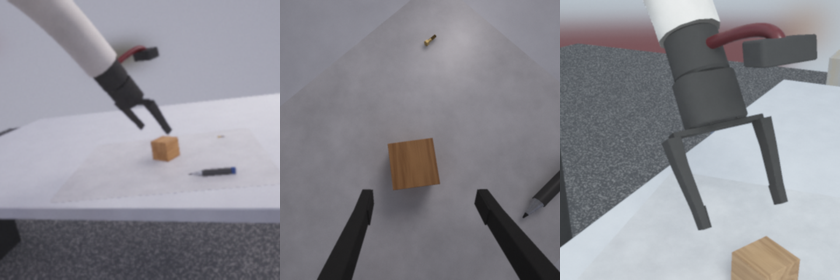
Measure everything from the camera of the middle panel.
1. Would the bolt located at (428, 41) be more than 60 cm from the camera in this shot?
no
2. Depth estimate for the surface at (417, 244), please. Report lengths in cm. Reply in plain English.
23.6 cm.
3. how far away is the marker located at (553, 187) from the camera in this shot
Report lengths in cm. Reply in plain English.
It's 24.8 cm away.
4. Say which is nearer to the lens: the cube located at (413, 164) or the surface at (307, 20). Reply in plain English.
That would be the cube located at (413, 164).
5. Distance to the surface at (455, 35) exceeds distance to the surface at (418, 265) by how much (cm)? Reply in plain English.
6.2 cm, approximately.
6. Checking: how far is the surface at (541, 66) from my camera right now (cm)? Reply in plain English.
It's 29.5 cm away.
